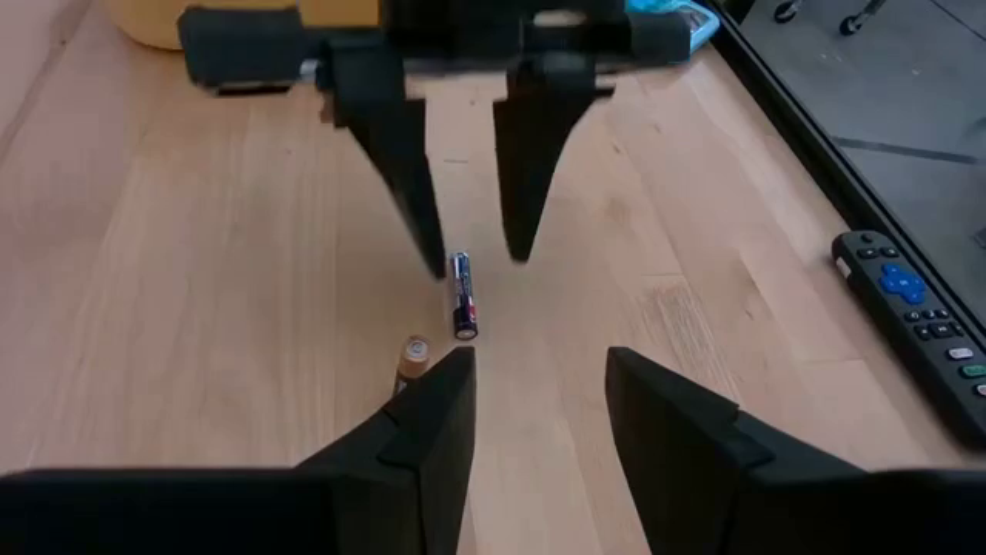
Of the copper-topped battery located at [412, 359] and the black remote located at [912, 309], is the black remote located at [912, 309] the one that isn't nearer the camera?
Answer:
Yes
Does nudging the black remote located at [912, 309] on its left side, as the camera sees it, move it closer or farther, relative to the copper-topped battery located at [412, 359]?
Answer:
Farther
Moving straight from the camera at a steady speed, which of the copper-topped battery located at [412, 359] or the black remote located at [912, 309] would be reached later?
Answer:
The black remote
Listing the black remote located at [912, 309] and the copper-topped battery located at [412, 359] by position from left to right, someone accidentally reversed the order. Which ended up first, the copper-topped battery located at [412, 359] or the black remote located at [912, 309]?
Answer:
The black remote
